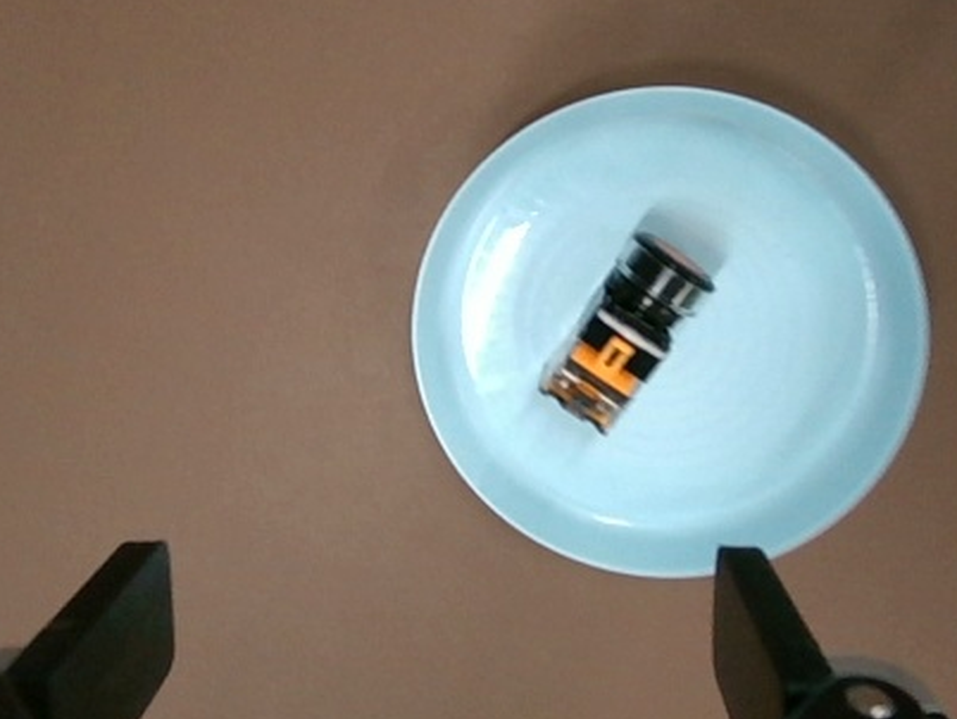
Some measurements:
**Question:** Need depth of the light blue plate from the camera. Use millimeters. Reply in plain English.
**Answer:** About 344 mm from the camera.

**Question:** Let's figure out how wide the light blue plate is. Use millimeters. Reply in plain English.
**Answer:** Around 186 mm across.

